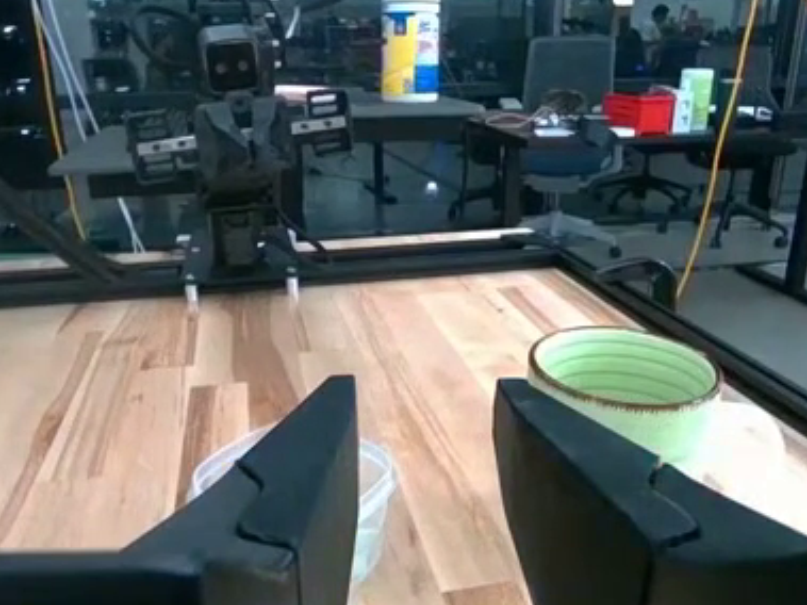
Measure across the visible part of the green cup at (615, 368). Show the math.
True size ≈ 9.0 cm
Edges: (554, 334), (708, 421)
Size in the image = √((708 - 554)² + (421 - 334)²) = 177 px
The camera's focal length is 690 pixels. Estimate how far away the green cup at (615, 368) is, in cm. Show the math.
Depth = focal length × true size / size in the image = 690 × 9.0 / 177 = 35.1 cm
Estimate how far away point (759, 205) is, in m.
3.882
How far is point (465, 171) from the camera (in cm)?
343.8
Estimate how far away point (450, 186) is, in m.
3.785
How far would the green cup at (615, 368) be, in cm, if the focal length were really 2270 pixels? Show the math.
Depth = focal length × true size / size in the image = 2270 × 9.0 / 177 = 115.4 cm
